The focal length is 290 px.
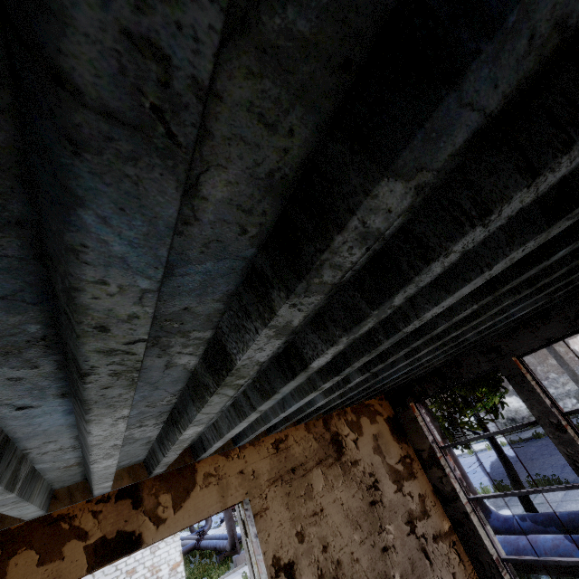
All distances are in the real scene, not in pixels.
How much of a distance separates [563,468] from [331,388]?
1553cm

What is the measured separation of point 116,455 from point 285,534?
9.69ft

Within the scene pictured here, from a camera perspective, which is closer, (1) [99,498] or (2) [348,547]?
(1) [99,498]

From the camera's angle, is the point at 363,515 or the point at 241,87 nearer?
the point at 241,87

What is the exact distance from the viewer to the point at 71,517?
2.93m

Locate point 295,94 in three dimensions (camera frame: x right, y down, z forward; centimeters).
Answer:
(1, -37, 56)

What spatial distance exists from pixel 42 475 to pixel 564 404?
90.9 feet

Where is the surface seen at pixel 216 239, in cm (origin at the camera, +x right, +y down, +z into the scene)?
(-20, -14, 80)

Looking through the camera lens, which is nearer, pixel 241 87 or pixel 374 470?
pixel 241 87

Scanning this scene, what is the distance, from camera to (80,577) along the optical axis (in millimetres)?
2871

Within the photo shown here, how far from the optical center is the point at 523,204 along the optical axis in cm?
92

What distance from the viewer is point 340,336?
1434mm

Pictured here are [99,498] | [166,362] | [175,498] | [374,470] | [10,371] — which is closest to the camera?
[10,371]

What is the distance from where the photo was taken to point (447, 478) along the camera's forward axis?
4.80 meters

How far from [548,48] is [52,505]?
441 centimetres

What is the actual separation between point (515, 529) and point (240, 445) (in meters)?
7.27

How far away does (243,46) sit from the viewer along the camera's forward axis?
0.47 m

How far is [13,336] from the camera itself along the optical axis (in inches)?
32.9

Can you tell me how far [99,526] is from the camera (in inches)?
117

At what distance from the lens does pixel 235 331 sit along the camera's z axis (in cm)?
114

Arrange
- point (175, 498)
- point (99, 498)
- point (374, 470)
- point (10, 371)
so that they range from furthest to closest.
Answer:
point (374, 470) → point (175, 498) → point (99, 498) → point (10, 371)

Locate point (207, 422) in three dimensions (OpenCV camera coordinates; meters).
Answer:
(-0.55, 0.89, 1.95)

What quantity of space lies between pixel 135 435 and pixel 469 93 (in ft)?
8.90
